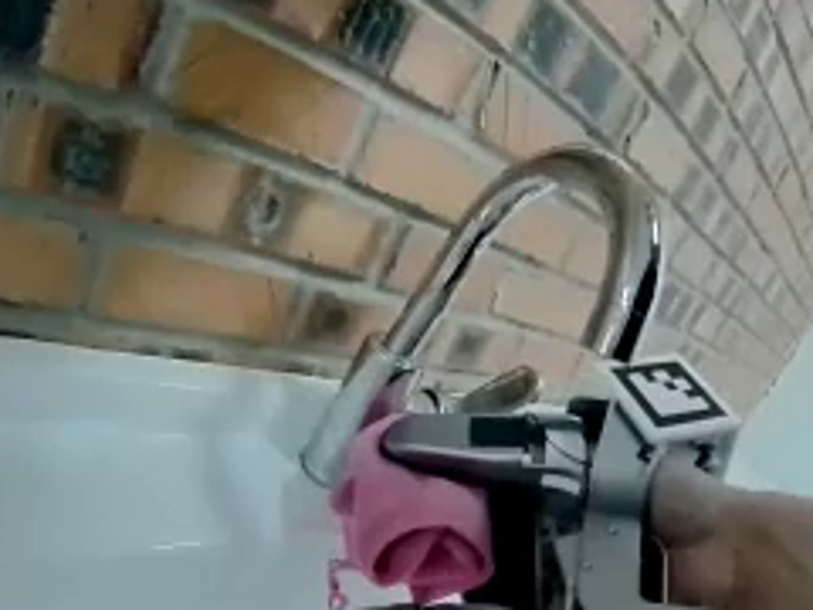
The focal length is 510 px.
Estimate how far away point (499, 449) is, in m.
0.255
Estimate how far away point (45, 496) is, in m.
0.227
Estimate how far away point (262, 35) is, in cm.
23.9
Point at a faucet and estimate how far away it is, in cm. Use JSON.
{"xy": [384, 360], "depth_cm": 31.3}
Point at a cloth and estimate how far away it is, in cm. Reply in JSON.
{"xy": [414, 526], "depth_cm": 24.0}
